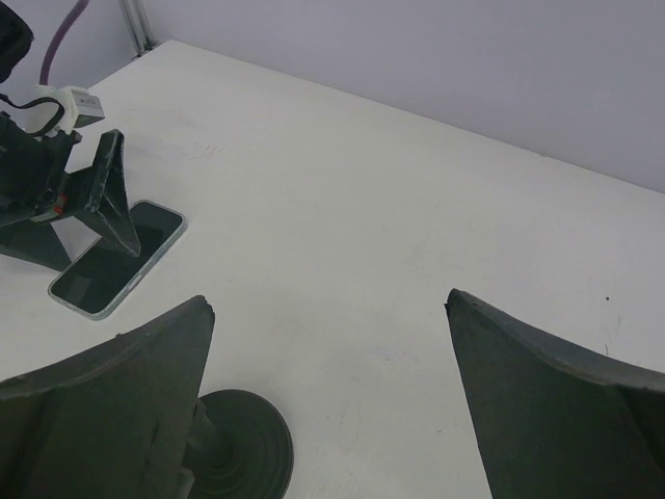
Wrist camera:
From the hand's current position, the phone at (96, 283) is to the left.
Depth-wise, along the approach, the phone at (96, 283) lies in front of the fingers by 16.5 cm.
